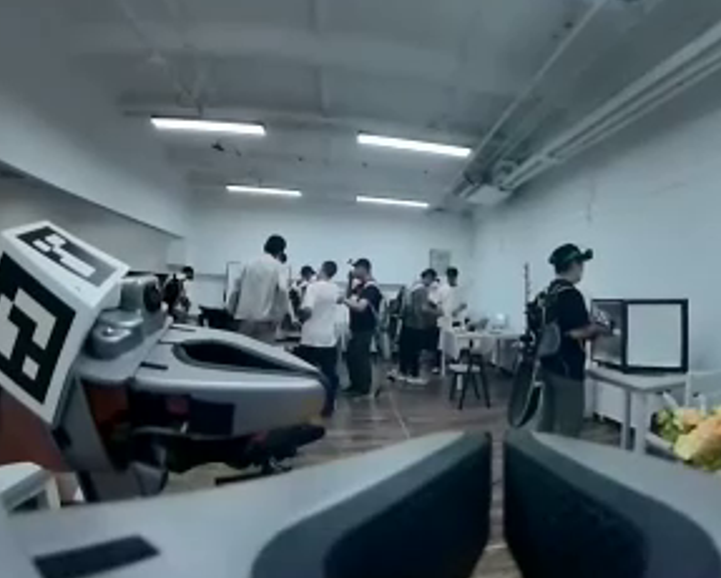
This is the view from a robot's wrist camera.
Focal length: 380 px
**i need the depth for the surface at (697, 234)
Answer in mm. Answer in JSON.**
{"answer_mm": 1954}

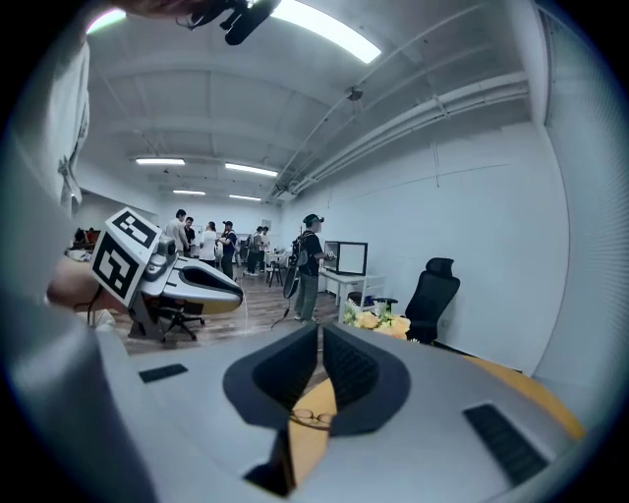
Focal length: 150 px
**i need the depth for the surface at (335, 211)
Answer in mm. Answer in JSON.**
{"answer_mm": 3355}

